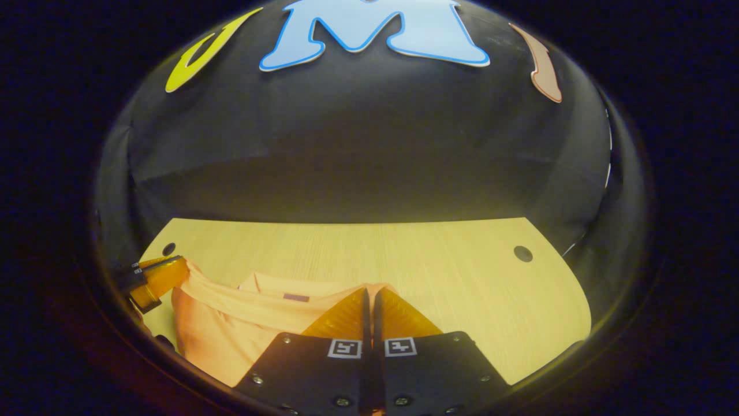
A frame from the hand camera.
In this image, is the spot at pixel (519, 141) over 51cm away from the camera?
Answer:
no
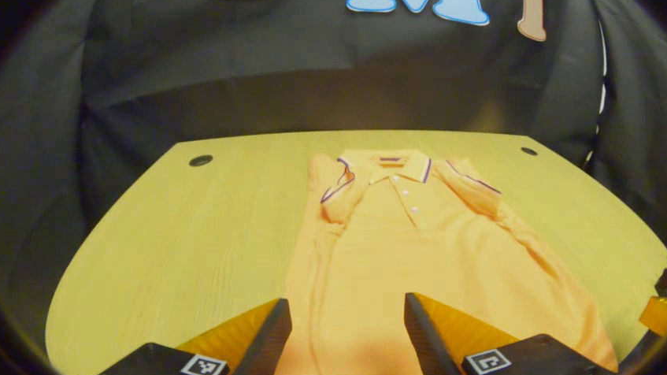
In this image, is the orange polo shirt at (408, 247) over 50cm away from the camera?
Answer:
no
